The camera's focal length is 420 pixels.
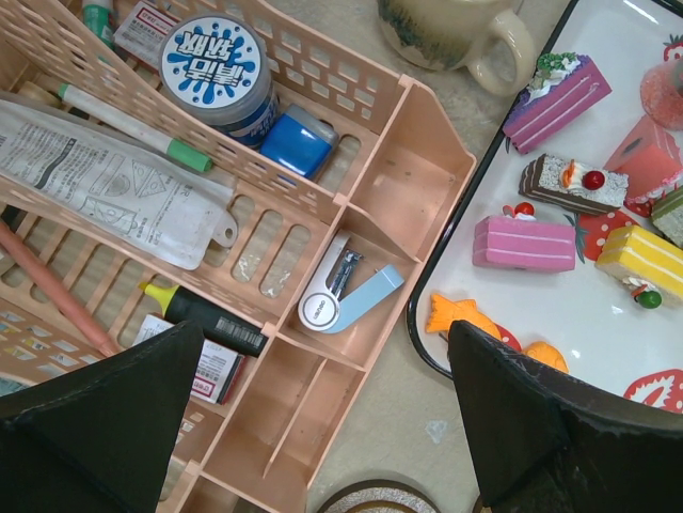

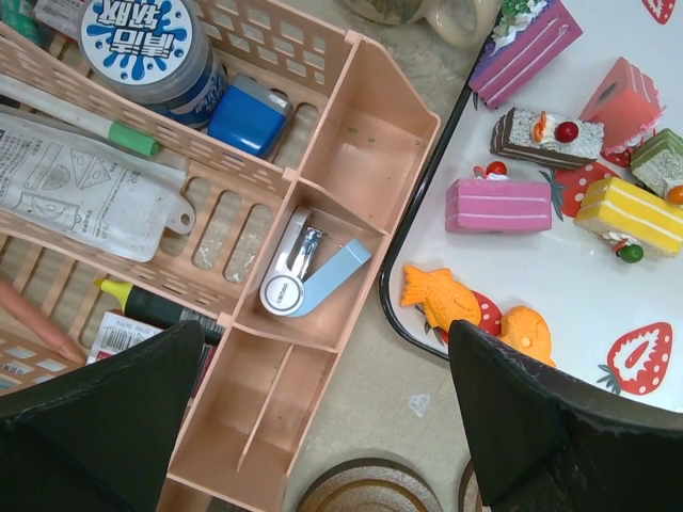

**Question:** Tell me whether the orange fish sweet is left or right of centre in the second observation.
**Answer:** right

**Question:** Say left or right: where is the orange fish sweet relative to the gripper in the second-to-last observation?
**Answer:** right

